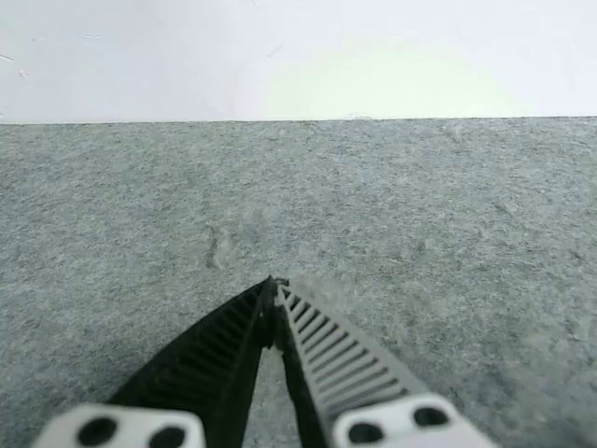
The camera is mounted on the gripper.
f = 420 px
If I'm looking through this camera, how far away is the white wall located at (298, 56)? approximately 41.1 centimetres
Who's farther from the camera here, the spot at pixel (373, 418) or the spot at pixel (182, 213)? the spot at pixel (182, 213)
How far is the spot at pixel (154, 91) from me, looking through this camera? approximately 43.8 centimetres
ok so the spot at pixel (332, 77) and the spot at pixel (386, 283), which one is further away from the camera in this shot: the spot at pixel (332, 77)
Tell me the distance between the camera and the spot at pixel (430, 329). approximately 23.7 centimetres
